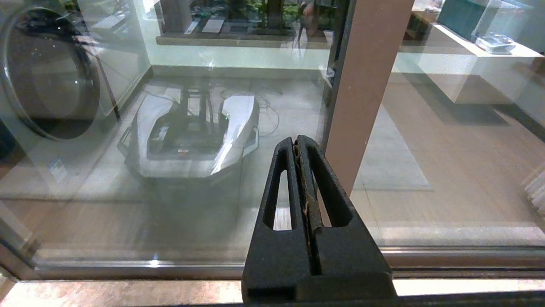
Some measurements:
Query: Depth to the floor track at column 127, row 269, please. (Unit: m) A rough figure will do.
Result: 0.99m.
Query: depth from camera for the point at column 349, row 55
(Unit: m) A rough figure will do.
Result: 0.38m.
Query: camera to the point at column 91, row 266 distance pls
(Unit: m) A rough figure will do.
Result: 0.98m.
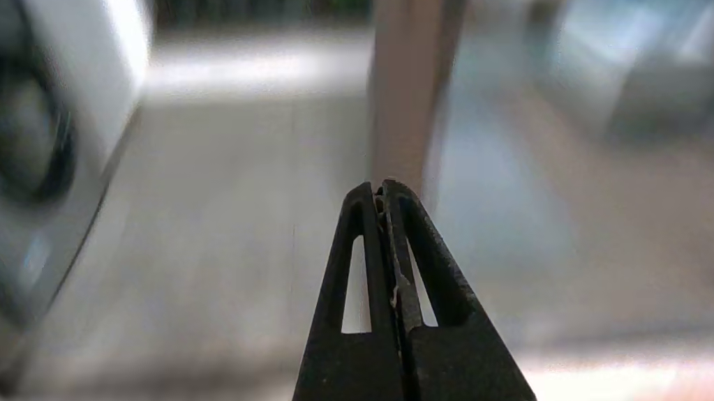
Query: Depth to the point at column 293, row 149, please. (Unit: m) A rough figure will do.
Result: 1.92m.
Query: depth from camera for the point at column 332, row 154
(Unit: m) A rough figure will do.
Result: 1.90m.
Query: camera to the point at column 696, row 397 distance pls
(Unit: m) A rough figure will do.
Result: 1.10m.
